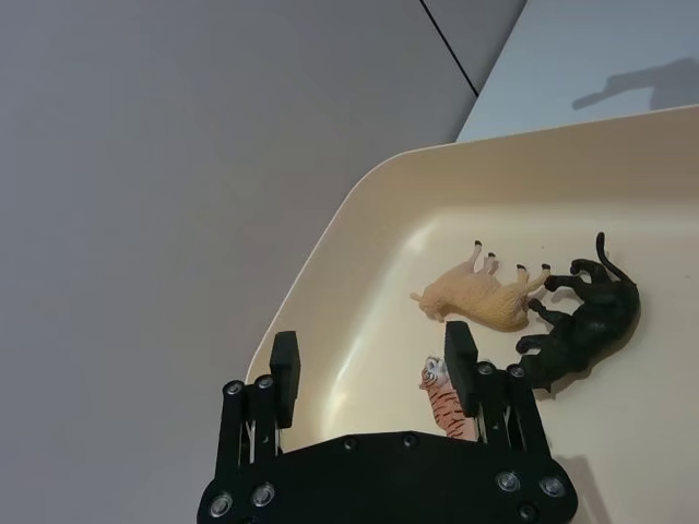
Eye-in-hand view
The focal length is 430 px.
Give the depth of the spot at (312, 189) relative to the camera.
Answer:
338 mm
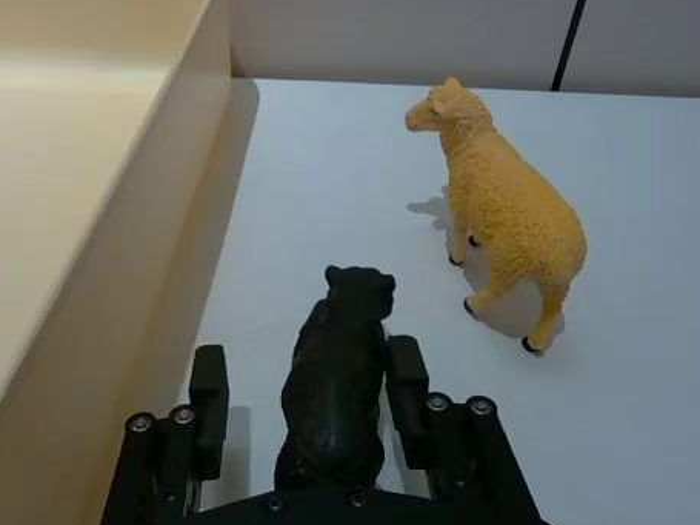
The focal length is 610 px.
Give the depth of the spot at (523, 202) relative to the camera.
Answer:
195 mm
